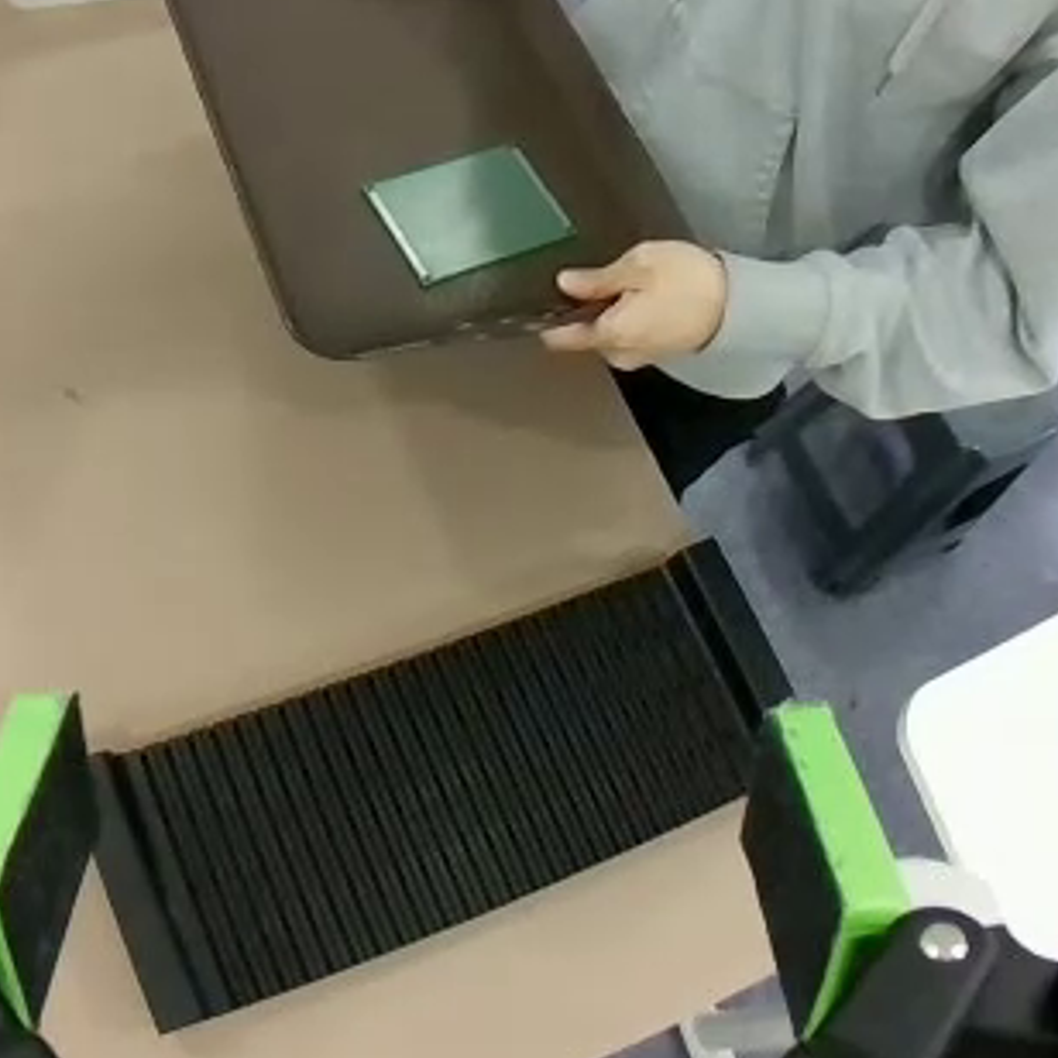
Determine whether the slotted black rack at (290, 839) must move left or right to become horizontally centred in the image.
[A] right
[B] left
A
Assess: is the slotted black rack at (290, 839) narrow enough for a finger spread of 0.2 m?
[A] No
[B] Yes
B
